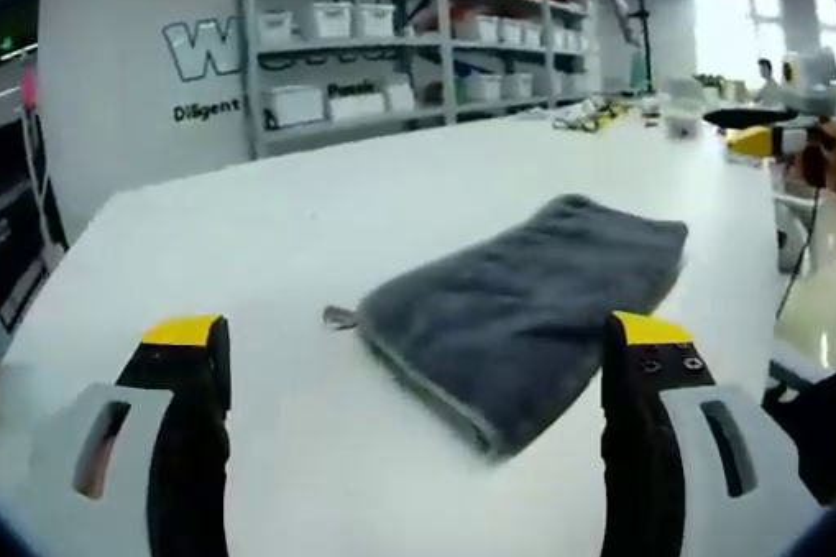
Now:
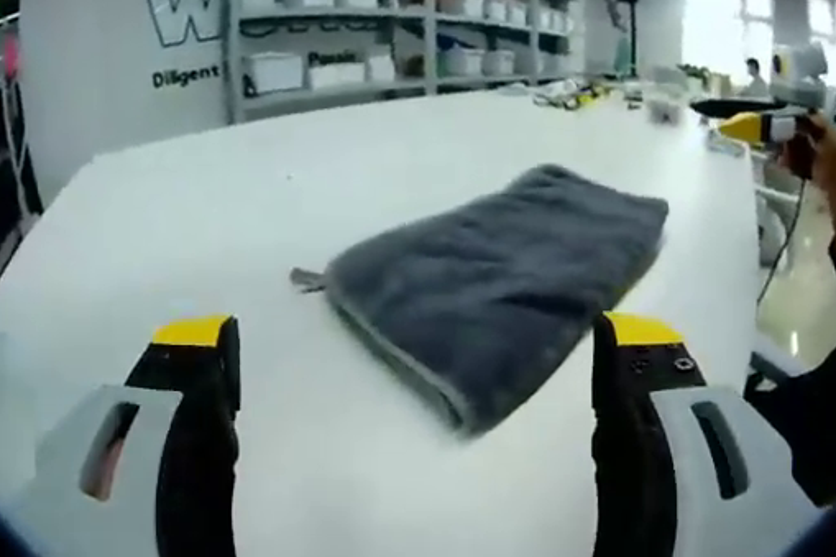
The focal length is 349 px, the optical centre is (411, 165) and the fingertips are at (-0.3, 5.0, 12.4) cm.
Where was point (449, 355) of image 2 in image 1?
[473, 388]
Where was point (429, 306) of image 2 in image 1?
[454, 342]
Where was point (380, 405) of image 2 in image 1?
[410, 435]
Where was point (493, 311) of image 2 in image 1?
[516, 344]
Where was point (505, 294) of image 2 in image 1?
[527, 327]
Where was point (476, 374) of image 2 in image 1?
[500, 404]
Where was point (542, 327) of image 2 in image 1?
[563, 357]
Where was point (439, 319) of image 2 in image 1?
[463, 354]
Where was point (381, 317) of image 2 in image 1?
[412, 353]
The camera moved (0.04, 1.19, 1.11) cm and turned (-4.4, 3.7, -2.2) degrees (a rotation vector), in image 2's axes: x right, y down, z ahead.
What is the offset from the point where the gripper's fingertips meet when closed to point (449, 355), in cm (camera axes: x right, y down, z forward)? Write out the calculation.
Match in image 1: (473, 388)
Lens distortion: too large to triangulate
Depth: about 17.3 cm
Right of the camera: about 2.1 cm
Down from the camera: about 10.6 cm
From the fingertips = (right, down, depth) - fingertips = (2.1, 10.6, 17.3) - (-0.3, 5.0, 12.4) = (2.4, 5.6, 4.9) cm
If I closed now, would that point be between the fingertips? no
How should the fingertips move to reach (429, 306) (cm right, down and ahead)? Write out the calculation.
Match in image 1: (454, 342)
Lens distortion: too large to triangulate
Depth: about 20.8 cm
Right of the camera: about 1.1 cm
Down from the camera: about 8.9 cm
From the fingertips = (right, down, depth) - fingertips = (1.1, 8.9, 20.8) - (-0.3, 5.0, 12.4) = (1.4, 3.9, 8.4) cm
If I closed now, would that point be between the fingertips? no
